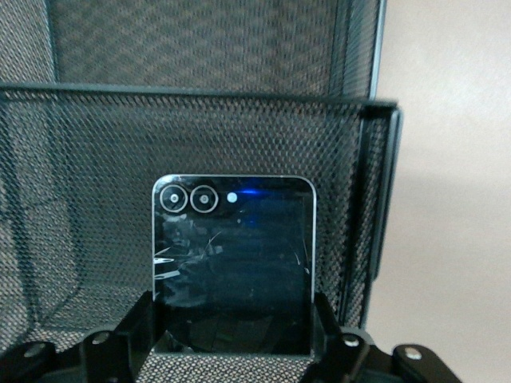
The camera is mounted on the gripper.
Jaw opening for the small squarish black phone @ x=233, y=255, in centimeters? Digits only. 7.6
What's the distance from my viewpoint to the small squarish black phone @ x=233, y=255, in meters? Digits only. 0.144
